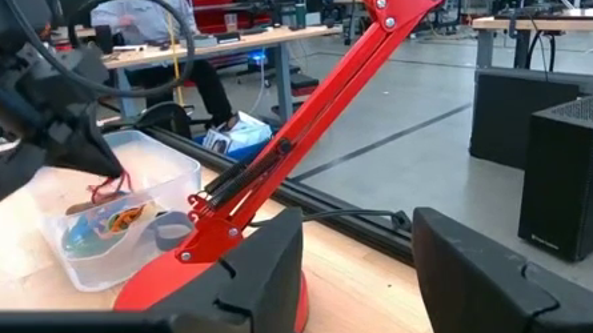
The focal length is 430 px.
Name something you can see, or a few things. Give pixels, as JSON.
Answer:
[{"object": "clear bin", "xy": [173, 185]}]

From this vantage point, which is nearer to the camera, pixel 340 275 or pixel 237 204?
pixel 237 204

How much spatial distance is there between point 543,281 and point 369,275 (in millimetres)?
309

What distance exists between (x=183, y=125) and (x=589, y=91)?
80.44 inches

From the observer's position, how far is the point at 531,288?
0.209 feet

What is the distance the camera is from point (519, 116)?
2.27m

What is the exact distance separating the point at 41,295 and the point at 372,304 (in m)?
0.28

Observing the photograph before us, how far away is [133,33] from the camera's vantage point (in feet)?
8.24

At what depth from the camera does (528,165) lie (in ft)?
5.36

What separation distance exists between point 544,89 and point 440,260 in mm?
2430

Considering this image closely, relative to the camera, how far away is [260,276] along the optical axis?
69 millimetres

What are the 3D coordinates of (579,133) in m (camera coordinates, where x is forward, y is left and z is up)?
(1.441, -0.982, 0.113)

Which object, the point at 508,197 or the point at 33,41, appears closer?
the point at 33,41

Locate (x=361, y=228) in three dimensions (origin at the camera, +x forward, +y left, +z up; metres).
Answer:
(0.419, -0.064, -0.060)

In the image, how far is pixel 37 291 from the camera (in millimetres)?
385

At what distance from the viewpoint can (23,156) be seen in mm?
357

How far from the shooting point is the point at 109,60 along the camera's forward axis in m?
2.27

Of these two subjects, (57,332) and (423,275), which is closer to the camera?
(57,332)
